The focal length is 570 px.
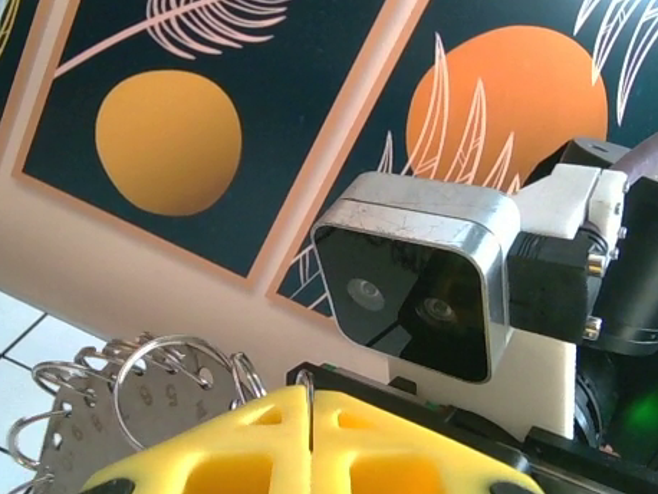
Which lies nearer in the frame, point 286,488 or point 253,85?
point 286,488

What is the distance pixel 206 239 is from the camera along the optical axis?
70.5 cm

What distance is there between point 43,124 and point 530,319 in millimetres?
674

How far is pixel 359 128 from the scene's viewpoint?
657 millimetres

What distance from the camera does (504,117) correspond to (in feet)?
2.139

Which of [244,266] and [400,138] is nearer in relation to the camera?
[400,138]

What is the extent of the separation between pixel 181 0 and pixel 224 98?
0.116 metres

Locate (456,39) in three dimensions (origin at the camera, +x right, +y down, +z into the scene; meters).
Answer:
(0.140, -0.229, 0.622)

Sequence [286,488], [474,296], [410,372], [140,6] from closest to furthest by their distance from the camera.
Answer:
[286,488] → [474,296] → [410,372] → [140,6]

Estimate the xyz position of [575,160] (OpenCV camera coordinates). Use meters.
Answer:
(0.085, -0.030, 0.199)

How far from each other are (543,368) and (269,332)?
2.042ft

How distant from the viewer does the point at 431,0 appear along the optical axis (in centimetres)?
60.8

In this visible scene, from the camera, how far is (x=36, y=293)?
0.731 m

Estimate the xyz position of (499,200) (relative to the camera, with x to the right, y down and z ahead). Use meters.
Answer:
(0.036, -0.010, 0.124)

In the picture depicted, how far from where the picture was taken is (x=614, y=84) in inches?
25.11

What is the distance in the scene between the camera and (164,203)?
27.18 inches

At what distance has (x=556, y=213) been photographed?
0.130 meters

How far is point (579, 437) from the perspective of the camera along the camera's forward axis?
0.624ft

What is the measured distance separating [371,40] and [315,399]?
0.594m

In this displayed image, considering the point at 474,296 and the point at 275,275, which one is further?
the point at 275,275

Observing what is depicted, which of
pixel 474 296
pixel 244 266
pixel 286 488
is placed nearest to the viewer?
pixel 286 488

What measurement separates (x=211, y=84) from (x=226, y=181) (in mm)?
117

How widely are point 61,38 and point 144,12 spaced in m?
0.104
